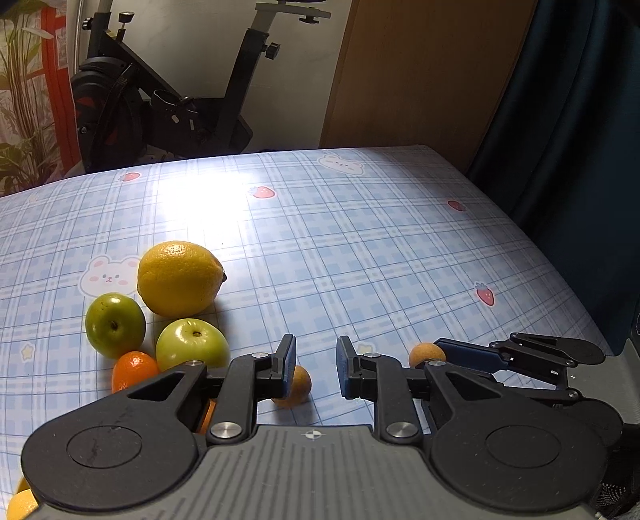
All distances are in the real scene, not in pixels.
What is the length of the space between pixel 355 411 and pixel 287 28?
118.6cm

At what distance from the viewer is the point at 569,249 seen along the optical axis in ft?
1.18

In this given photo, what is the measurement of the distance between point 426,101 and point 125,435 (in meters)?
0.59

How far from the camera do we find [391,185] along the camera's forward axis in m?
0.39

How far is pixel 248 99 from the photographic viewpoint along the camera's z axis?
1.07 m

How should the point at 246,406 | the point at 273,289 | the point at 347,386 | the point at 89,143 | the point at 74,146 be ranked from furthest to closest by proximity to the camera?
the point at 89,143 → the point at 74,146 → the point at 273,289 → the point at 347,386 → the point at 246,406

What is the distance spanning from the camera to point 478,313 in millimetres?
260

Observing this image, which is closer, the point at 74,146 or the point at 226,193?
the point at 226,193

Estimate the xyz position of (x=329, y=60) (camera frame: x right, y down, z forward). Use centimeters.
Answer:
(4.6, -78.3, 92.7)

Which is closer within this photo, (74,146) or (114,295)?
(114,295)

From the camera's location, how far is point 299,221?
11.93 inches

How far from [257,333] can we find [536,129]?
560mm

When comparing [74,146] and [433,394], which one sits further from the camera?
[74,146]

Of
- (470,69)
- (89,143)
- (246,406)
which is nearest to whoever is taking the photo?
(246,406)

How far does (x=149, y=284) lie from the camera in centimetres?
17.1

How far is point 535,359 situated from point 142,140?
1.20m

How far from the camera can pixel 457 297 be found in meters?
0.27

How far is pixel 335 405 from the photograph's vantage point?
0.609 ft

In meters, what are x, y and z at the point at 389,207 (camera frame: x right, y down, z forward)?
(0.087, -0.074, 0.349)

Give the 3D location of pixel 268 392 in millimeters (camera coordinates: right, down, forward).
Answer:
(-16, 41, 93)

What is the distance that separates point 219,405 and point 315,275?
7.70 inches

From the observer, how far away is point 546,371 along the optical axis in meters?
0.16

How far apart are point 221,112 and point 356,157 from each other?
60.8 centimetres
